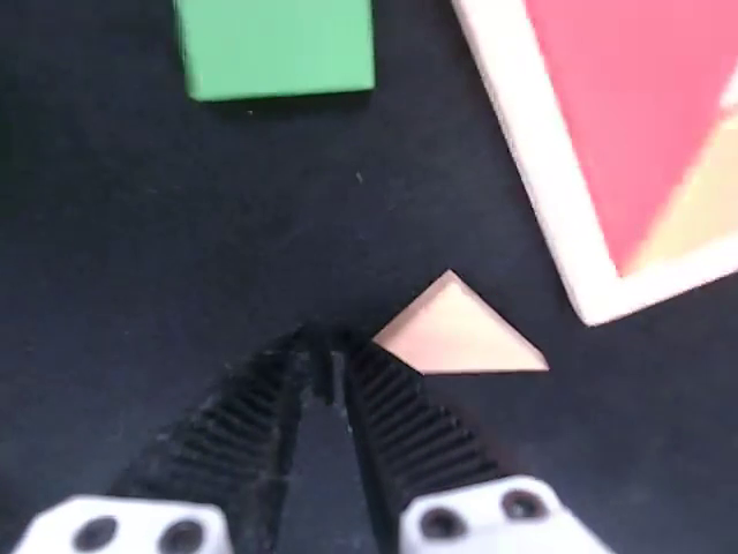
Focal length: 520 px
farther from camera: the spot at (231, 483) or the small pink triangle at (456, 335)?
That would be the small pink triangle at (456, 335).
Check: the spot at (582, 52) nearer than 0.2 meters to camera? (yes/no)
yes
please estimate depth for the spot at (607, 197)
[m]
Estimated at 0.110 meters.
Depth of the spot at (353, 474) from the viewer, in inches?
6.1 inches or so.
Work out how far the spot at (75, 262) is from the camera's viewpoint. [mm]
The depth is 127 millimeters.
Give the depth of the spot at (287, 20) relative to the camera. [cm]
Estimated at 9.5 centimeters.
